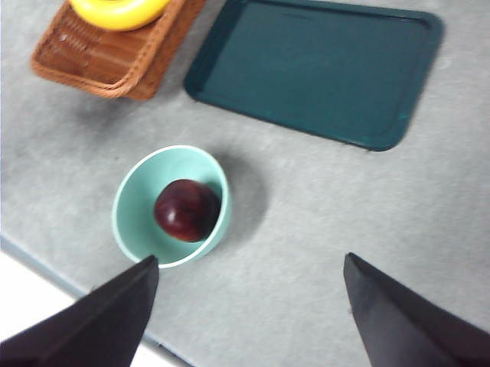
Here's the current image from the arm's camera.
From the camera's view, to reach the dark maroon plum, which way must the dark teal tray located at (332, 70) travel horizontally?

left

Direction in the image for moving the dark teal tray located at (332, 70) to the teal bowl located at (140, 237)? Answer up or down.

down

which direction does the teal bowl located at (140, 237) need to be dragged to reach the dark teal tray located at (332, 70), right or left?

right

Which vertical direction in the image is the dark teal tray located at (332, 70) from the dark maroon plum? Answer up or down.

up

